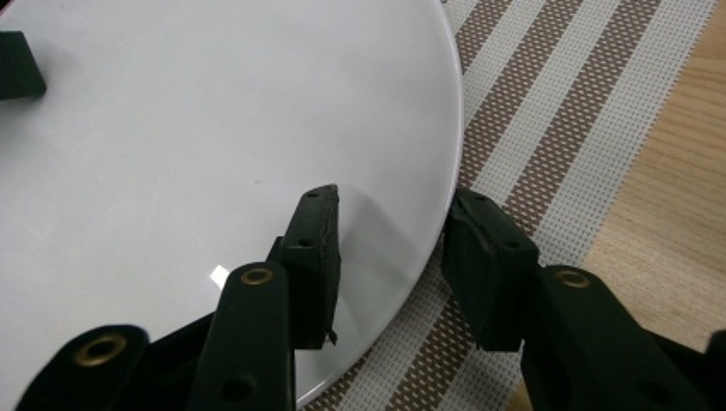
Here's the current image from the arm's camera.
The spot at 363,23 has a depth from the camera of 11.8 cm.
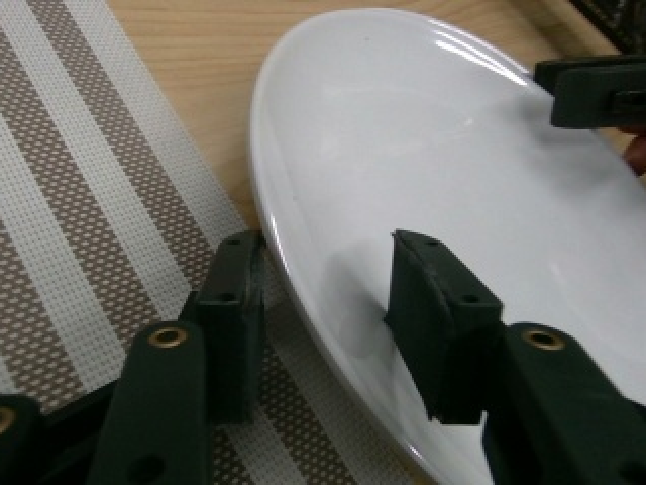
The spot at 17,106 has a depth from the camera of 11.7 cm.
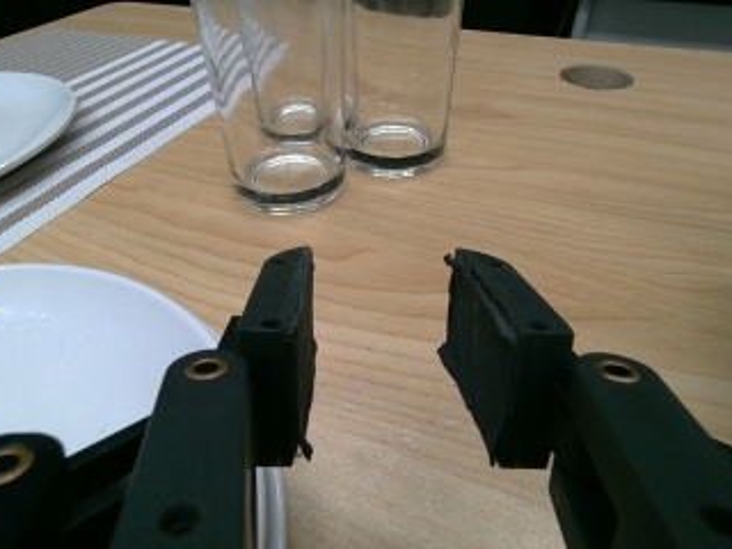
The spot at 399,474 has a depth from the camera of 14.1 cm.
